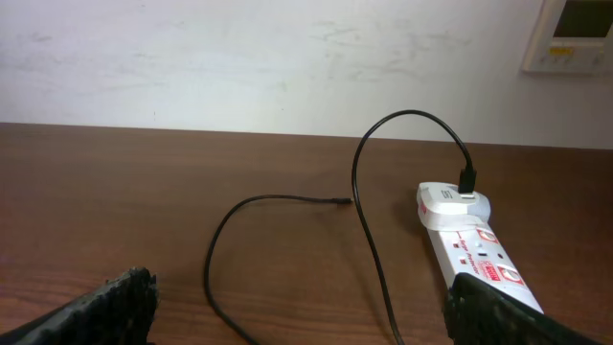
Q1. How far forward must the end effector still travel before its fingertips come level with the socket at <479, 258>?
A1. 17 centimeters

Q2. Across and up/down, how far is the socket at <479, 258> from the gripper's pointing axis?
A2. right by 17 centimeters / down by 13 centimeters

